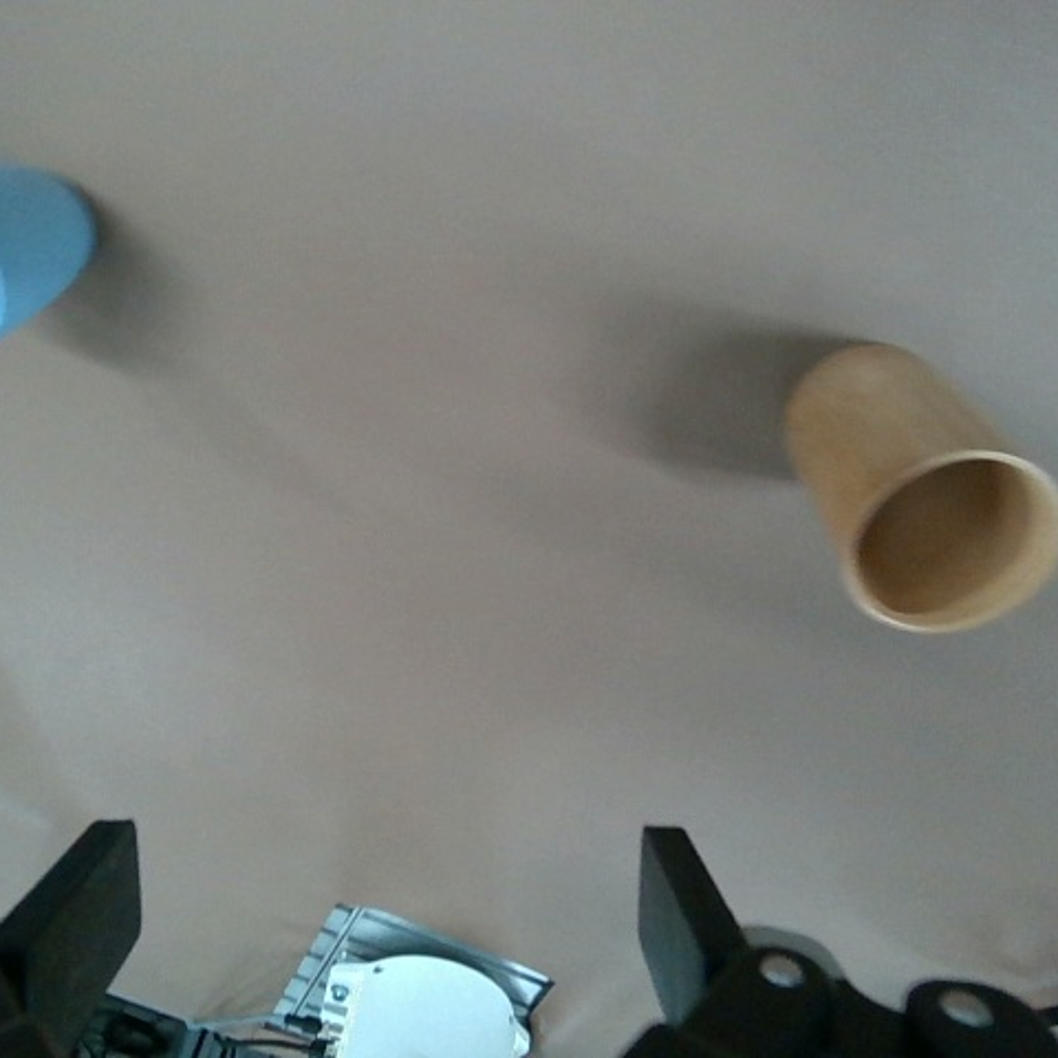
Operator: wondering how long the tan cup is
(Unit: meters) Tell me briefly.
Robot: I'd put the tan cup at 0.142 metres.
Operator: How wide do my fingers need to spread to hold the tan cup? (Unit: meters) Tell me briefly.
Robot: I'd estimate 0.080 metres.
